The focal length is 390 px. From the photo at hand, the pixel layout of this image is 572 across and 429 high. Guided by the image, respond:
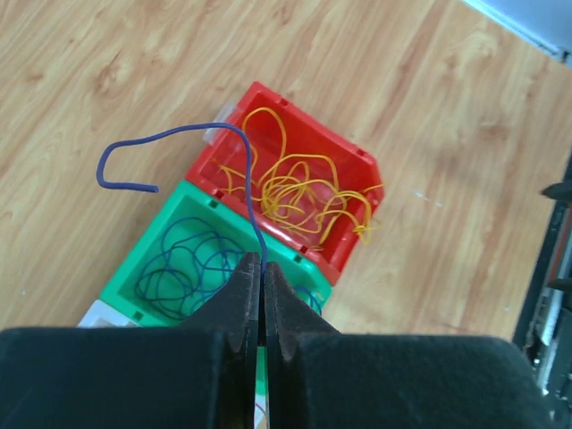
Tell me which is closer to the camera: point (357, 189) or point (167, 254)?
point (167, 254)

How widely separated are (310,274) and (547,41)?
1.964 feet

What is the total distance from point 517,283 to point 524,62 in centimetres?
31.0

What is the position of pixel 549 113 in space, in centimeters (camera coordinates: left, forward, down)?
(-36.2, 54.9, -13.8)

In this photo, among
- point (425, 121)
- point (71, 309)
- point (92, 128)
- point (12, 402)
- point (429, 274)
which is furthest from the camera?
point (425, 121)

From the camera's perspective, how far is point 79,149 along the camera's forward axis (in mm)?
391

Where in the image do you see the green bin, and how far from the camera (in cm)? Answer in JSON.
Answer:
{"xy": [187, 259], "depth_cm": 39.1}

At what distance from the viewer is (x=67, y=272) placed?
36.7 cm

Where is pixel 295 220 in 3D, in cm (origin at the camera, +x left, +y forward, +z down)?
(-0.9, 41.1, 0.6)

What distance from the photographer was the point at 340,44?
49.0 cm

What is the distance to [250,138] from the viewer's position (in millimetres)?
419

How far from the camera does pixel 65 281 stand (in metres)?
0.365

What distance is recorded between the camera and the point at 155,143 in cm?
41.1

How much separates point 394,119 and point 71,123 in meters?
0.374

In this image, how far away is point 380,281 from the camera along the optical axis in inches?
17.46

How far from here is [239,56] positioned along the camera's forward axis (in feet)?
1.491

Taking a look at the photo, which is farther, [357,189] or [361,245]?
[361,245]

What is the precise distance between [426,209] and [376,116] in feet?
0.422
